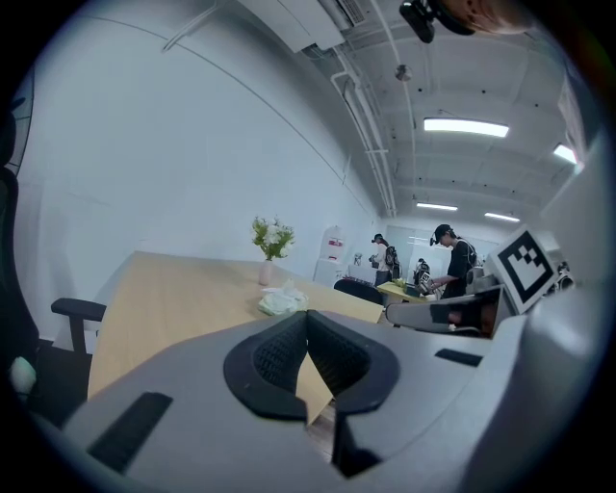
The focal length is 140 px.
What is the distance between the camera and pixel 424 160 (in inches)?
103.21

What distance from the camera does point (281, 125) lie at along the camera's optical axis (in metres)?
1.089

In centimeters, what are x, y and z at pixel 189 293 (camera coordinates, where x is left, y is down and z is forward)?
(37.9, 16.0, 38.0)

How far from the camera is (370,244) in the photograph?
396.5 centimetres

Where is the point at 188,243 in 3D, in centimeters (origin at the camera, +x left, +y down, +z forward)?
(72.0, -0.3, 74.1)

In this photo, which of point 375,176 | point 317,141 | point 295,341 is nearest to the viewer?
point 295,341

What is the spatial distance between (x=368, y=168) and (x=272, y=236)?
129.67 inches

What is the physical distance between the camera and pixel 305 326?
0.098 meters

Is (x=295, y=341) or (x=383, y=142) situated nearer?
(x=295, y=341)

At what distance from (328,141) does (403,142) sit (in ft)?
7.071

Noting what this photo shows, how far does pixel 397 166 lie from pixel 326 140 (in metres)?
2.702

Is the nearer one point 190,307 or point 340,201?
point 190,307

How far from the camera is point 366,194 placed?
121.42 inches

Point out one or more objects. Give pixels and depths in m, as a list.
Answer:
- pack (282, 301): 0.409 m

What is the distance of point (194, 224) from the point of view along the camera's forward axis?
2.488 ft

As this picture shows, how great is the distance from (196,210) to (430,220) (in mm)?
5579

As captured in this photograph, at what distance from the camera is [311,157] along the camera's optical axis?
147.5 cm

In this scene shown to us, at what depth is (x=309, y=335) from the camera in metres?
0.097
